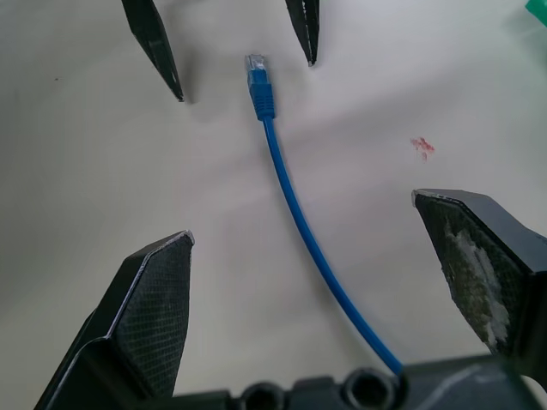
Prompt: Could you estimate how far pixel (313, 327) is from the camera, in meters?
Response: 0.146 meters

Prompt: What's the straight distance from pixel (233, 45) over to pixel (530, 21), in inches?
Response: 6.3 inches

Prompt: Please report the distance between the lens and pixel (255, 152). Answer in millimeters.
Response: 181 millimeters

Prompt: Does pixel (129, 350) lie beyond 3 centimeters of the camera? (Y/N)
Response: Y

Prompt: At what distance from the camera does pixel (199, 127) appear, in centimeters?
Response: 19.3 centimeters

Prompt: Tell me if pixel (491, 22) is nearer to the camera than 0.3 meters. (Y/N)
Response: Y

